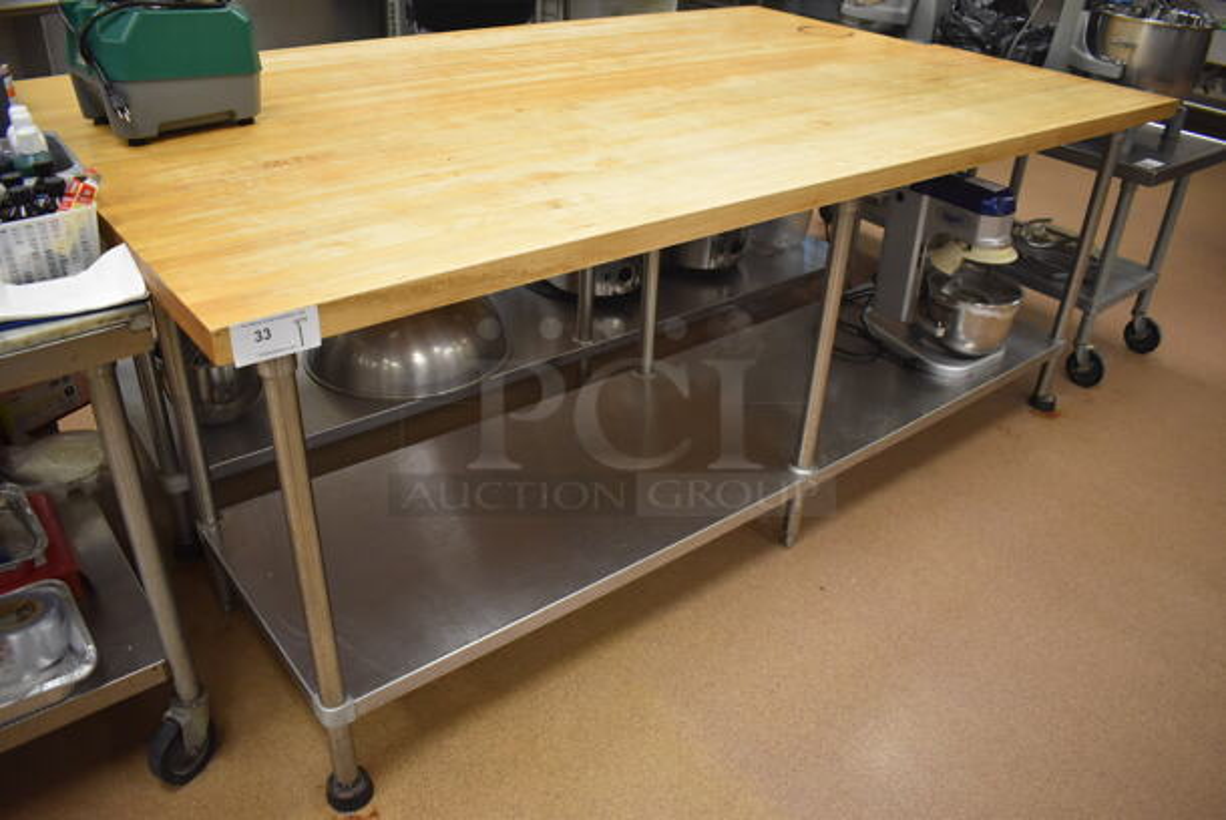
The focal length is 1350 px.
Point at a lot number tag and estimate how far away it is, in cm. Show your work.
Pixel: (276, 336)
Endpoints: (234, 348), (318, 324)
Size in pixels = sqrt((318 - 234)^2 + (348 - 324)^2) = 87 px
Real size ≈ 13.0 cm
Depth = focal length * real size / size in pixels = 1350 * 13.0 / 87 = 201.7 cm
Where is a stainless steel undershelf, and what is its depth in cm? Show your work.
Pixel: (563, 465)
Endpoints: (256, 616), (1040, 332)
Size in pixels = sqrt((1040 - 256)^2 + (616 - 332)^2) = 834 px
Real size ≈ 186.9 cm
Depth = focal length * real size / size in pixels = 1350 * 186.9 / 834 = 302.5 cm
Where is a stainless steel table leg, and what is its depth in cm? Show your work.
Pixel: (310, 573)
Endpoints: (274, 360), (354, 810)
Size in pixels = sqrt((354 - 274)^2 + (810 - 360)^2) = 457 px
Real size ≈ 77.3 cm
Depth = focal length * real size / size in pixels = 1350 * 77.3 / 457 = 228.3 cm
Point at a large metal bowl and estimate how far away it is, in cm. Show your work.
Pixel: (413, 354)
Endpoints: (310, 374), (505, 336)
Size in pixels = sqrt((505 - 310)^2 + (374 - 336)^2) = 199 px
Real size ≈ 50.9 cm
Depth = focal length * real size / size in pixels = 1350 * 50.9 / 199 = 345.3 cm
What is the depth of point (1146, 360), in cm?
429.7
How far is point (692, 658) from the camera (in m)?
2.922
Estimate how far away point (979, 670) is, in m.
2.944
